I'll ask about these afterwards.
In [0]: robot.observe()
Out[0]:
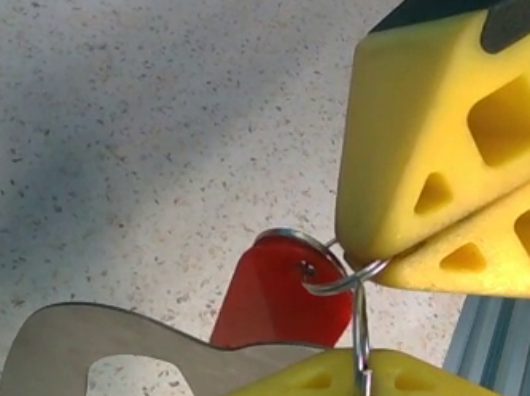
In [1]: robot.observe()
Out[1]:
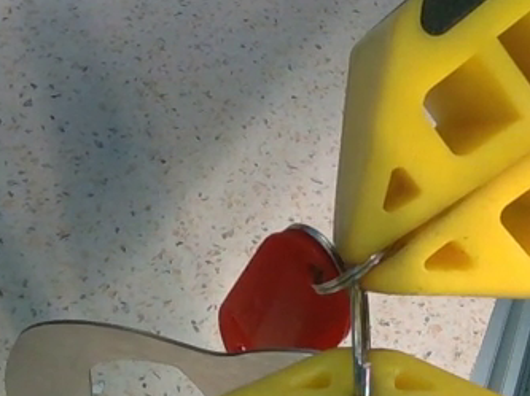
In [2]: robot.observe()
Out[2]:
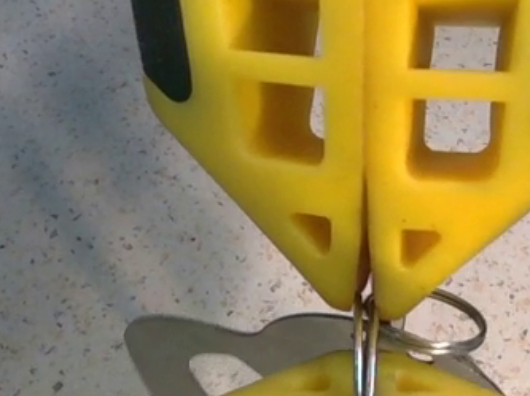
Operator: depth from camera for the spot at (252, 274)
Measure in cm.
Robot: 26.8
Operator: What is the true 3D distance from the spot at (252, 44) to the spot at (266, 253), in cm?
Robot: 20.9
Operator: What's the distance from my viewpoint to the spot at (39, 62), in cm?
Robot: 36.3
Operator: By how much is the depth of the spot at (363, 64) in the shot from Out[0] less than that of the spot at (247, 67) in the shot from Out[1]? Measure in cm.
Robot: 22.9
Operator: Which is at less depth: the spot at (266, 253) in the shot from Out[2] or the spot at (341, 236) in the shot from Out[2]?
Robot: spot at (341, 236) in the shot from Out[2]
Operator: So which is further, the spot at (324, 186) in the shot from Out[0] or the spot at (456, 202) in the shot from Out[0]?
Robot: spot at (324, 186) in the shot from Out[0]
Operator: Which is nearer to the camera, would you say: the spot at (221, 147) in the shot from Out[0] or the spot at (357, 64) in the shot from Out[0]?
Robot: spot at (357, 64) in the shot from Out[0]
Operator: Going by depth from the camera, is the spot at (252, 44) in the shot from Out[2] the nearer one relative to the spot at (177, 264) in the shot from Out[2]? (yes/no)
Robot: Yes.
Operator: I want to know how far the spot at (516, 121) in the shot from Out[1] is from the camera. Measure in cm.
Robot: 7.6
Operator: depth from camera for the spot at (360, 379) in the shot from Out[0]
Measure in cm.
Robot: 7.9
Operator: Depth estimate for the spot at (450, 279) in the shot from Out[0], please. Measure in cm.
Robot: 9.1
